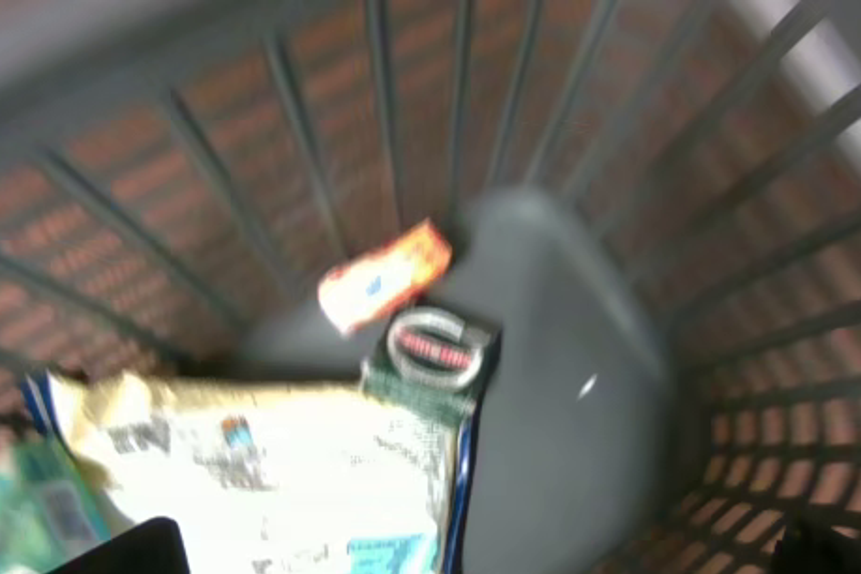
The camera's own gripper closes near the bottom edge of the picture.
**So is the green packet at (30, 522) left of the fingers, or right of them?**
Left

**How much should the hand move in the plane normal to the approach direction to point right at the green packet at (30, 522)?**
Left by 18.4 cm, then down by 10.6 cm

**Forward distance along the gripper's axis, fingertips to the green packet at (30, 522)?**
About 11.9 cm

